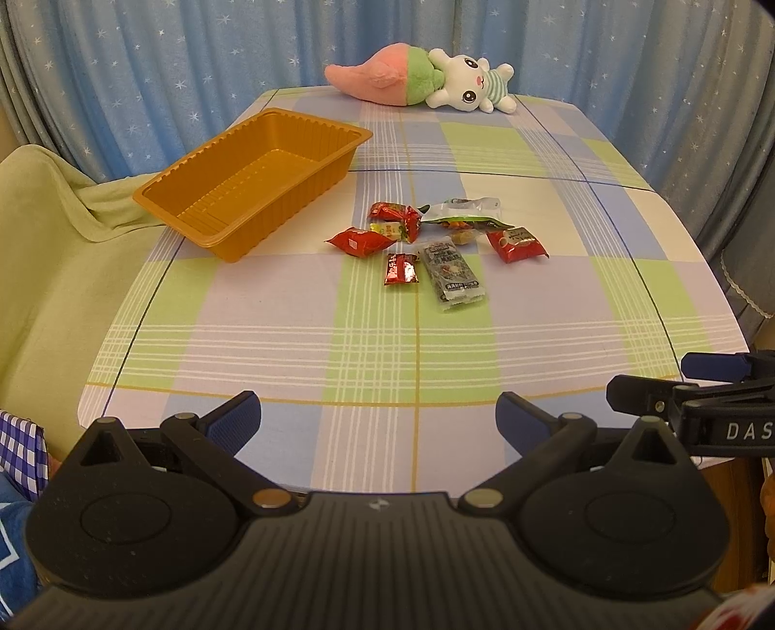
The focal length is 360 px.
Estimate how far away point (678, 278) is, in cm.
36.5
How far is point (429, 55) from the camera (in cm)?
58.1
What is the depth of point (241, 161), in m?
0.505
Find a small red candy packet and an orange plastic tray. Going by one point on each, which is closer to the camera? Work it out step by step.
Small red candy packet: pixel (515, 244), depth ≈ 36.3 cm
Orange plastic tray: pixel (232, 191), depth ≈ 48.1 cm
Compare the depths: 36.3 < 48.1
Closer: small red candy packet
